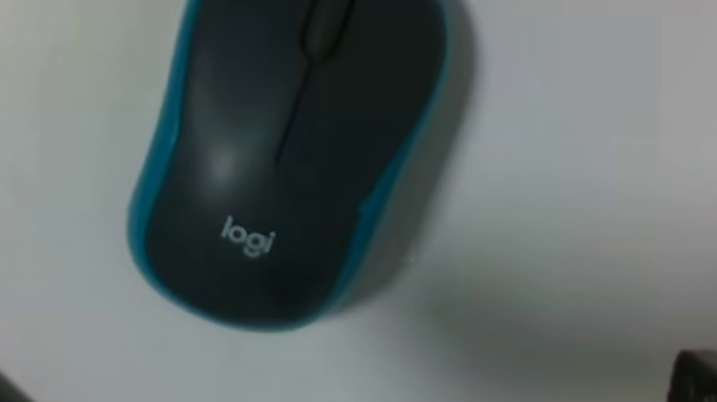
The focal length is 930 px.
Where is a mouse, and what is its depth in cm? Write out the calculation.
Pixel: (313, 60)
Edges: (168, 84), (404, 162)
Span in the image = √((404 − 168)² + (162 − 84)²) = 249 px
Physical span ≈ 5.3 cm
Depth = focal length × physical span ÷ span in the image = 930 × 5.3 ÷ 249 = 19.8 cm
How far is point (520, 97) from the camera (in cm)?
21.7
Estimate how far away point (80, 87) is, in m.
0.222
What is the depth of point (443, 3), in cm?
20.5
